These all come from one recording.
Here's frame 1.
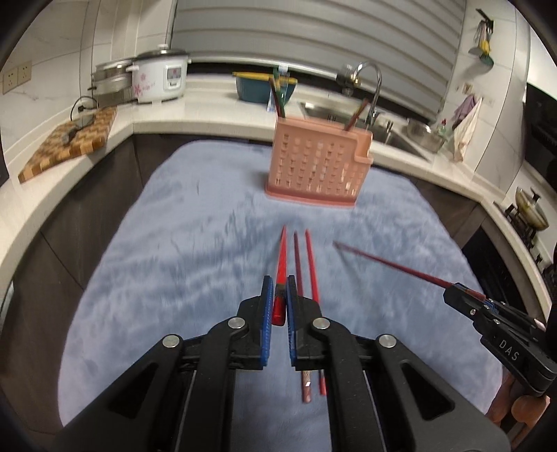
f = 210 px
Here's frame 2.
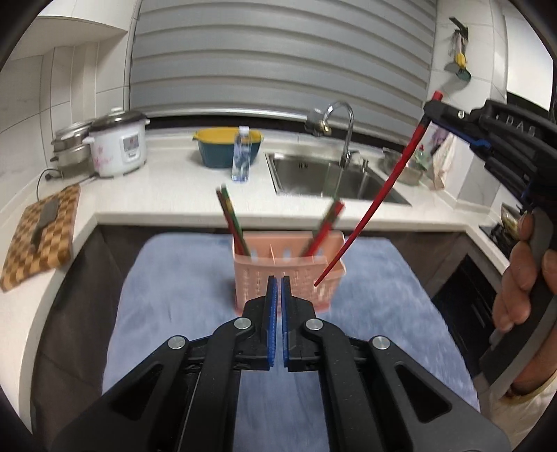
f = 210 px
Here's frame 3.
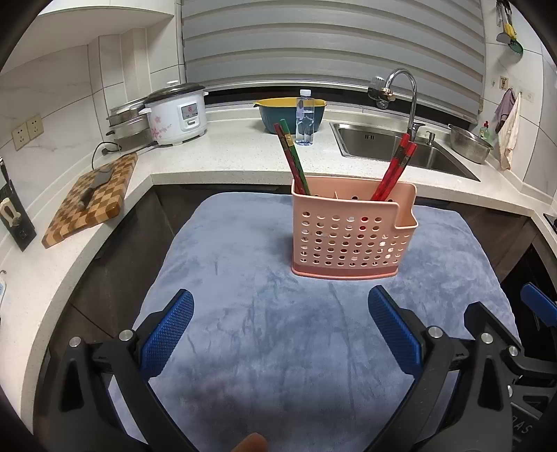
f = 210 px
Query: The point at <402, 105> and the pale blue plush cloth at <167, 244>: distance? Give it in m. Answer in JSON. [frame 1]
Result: {"value_m": 1.418}
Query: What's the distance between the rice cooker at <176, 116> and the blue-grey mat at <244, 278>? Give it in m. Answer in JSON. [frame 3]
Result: {"value_m": 0.640}
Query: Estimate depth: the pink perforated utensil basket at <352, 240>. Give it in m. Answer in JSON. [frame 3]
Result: {"value_m": 0.276}
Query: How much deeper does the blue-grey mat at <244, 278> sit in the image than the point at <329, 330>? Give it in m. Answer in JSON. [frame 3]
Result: {"value_m": 0.074}
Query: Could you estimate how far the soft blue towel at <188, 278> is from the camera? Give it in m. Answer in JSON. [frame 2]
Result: {"value_m": 0.413}
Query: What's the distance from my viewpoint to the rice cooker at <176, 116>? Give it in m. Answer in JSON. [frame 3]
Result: {"value_m": 0.631}
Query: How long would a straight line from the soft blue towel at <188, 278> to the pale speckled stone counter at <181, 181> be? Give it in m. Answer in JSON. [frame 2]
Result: {"value_m": 0.369}
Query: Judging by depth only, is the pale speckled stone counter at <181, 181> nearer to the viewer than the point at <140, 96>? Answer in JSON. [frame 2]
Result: {"value": true}
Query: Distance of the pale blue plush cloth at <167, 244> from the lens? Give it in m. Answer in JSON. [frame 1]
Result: {"value_m": 0.269}
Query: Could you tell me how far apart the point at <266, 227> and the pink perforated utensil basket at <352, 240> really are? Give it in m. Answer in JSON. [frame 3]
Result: {"value_m": 0.194}
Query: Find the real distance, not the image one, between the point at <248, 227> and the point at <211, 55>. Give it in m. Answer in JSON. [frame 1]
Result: {"value_m": 1.059}
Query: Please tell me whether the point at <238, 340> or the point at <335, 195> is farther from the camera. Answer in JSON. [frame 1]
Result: {"value": "point at <335, 195>"}
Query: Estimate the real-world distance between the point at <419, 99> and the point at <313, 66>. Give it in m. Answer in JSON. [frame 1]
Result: {"value_m": 0.700}
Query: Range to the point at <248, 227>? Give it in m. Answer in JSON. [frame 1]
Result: {"value_m": 0.317}
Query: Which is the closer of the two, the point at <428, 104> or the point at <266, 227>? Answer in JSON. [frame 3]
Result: {"value": "point at <266, 227>"}
